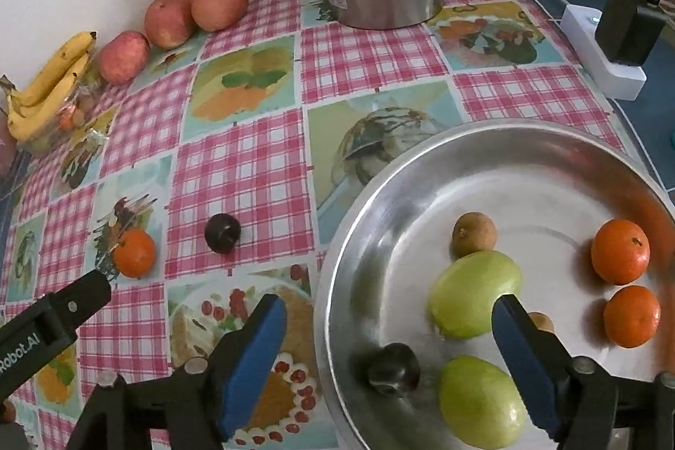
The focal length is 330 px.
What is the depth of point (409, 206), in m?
0.20
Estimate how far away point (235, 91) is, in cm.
27.2
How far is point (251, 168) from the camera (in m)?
0.23
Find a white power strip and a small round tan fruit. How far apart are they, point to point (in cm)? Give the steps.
White power strip: pixel (620, 81), depth ≈ 21.9 cm
Small round tan fruit: pixel (473, 232), depth ≈ 17.5 cm
Gap in the image plane ≈ 20.0 cm
Depth gap = 21.9 − 17.5 = 4.4 cm
Straight-line distance = √(gap in the image plane² + depth gap²) = √(20.0² + 4.4²) = 20.5 cm
